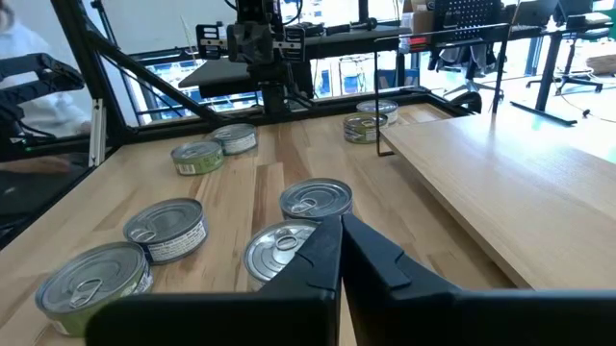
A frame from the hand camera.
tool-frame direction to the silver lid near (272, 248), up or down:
down
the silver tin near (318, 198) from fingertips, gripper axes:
left 0.3 inches, then down 3.9 inches, then forward 9.2 inches
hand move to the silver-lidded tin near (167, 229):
left 6.7 inches, then down 4.7 inches, then forward 7.9 inches
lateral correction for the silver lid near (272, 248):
left 2.0 inches
